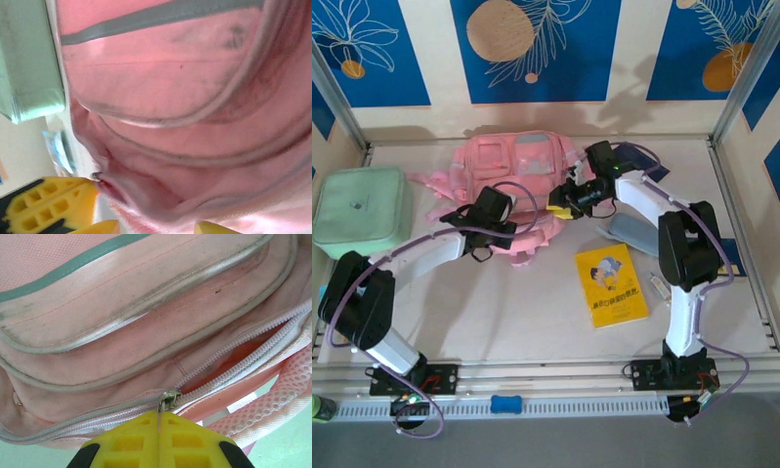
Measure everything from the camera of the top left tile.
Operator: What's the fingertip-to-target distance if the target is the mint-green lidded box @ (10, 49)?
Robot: roughly 414 millimetres
